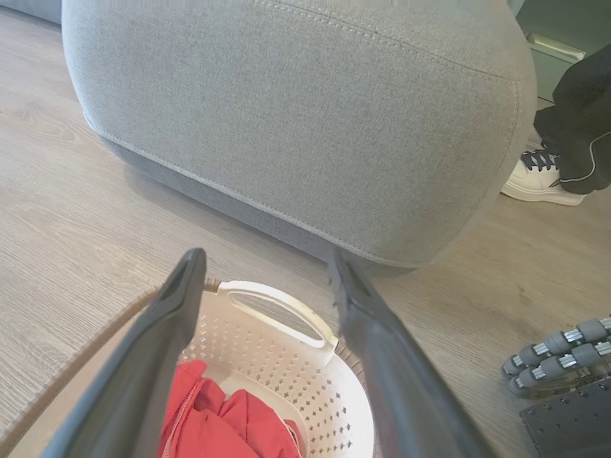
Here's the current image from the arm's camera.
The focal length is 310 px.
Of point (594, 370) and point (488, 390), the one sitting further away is point (488, 390).
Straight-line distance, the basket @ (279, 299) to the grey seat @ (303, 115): 7.0 inches.
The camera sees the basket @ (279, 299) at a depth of 10.3 inches.
